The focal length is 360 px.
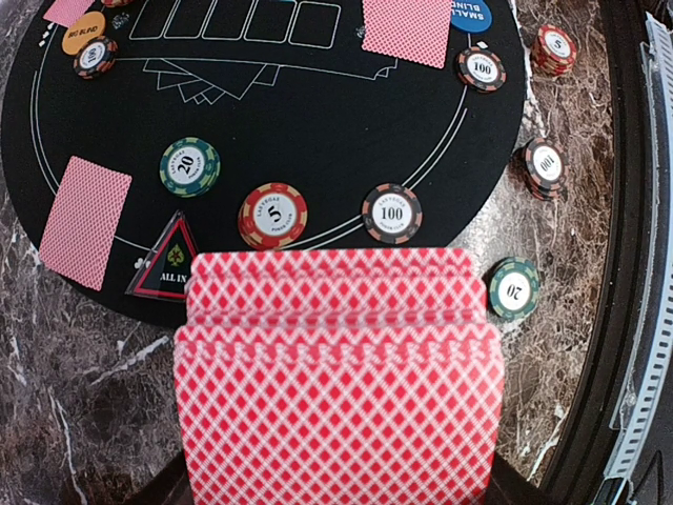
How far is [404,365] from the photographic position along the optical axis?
0.061 meters

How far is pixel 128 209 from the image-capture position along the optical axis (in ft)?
0.760

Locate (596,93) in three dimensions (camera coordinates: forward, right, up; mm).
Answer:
(244, 248, 148)

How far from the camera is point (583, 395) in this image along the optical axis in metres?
0.233

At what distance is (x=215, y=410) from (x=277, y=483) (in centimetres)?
1.9

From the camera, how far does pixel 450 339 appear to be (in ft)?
0.204

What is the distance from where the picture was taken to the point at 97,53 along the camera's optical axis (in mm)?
226

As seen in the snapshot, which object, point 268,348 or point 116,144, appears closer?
point 268,348

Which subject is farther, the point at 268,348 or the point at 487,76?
the point at 487,76

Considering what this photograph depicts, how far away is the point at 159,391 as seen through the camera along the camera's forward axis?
0.229 metres

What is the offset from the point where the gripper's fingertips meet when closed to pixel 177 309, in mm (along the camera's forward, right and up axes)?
(136, -104, 16)

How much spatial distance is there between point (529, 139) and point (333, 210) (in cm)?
16.5

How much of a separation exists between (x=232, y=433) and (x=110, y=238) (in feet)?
0.733

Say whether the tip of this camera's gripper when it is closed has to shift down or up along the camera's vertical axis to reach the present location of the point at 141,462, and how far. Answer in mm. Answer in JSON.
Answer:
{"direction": "down", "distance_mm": 111}

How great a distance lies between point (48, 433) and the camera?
0.739 ft

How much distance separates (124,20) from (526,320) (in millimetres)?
415

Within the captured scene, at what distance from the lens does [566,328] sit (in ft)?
0.772

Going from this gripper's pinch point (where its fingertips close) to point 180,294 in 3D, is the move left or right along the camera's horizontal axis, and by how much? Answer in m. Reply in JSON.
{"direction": "left", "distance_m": 0.101}

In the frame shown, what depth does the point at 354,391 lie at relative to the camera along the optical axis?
0.061m

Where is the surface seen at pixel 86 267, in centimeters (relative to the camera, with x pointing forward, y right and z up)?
(22.9, -18.0, -1.0)

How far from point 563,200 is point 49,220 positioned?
1.339 ft

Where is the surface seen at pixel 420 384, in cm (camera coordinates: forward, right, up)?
(6.0, 1.7, -2.3)

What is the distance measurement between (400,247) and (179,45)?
231 millimetres

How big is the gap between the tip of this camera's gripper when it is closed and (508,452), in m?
0.224
